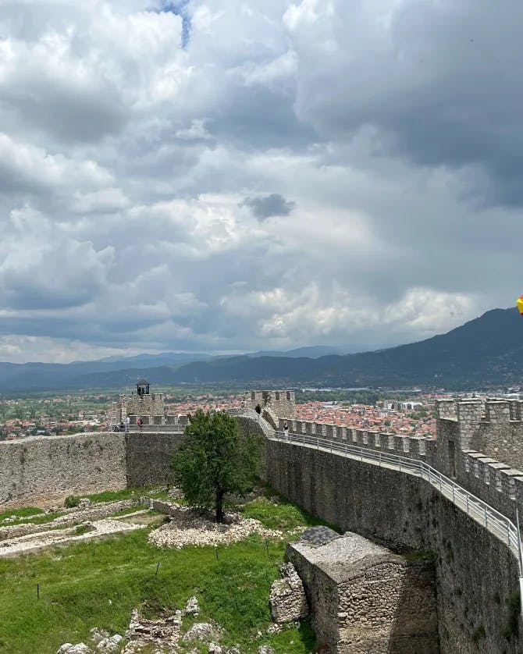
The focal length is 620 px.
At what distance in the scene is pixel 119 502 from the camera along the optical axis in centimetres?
2922

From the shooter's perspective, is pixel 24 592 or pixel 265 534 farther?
pixel 265 534

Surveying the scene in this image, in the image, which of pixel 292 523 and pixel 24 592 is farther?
pixel 292 523

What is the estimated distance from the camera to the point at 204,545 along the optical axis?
2138 cm

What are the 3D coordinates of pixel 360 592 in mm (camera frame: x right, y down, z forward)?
(2455, 6609, 15367)

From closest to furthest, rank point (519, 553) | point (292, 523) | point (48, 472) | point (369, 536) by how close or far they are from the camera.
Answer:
1. point (519, 553)
2. point (369, 536)
3. point (292, 523)
4. point (48, 472)

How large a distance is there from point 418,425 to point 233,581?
2149 cm

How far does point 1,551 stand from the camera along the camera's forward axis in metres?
22.2

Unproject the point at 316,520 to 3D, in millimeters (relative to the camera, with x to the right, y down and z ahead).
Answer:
(2109, 7434, 23688)

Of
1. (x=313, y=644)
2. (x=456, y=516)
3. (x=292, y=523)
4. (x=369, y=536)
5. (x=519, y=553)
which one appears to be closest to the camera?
(x=519, y=553)

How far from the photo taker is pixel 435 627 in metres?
15.5

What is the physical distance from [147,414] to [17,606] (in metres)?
20.7

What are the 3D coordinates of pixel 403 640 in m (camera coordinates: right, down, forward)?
(3.58, 7.88, 15.54)

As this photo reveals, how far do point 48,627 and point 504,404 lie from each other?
13.2 metres

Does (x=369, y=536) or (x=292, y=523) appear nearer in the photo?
(x=369, y=536)

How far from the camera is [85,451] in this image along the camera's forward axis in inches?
1304

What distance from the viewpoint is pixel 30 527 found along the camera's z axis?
1015 inches

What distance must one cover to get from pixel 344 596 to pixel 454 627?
8.71ft

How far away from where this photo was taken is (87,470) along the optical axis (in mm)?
33062

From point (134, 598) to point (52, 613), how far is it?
7.33 ft

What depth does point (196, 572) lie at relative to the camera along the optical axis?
18.8m

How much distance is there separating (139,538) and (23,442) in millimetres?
11290

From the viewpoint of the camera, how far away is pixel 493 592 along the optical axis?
11.2 metres
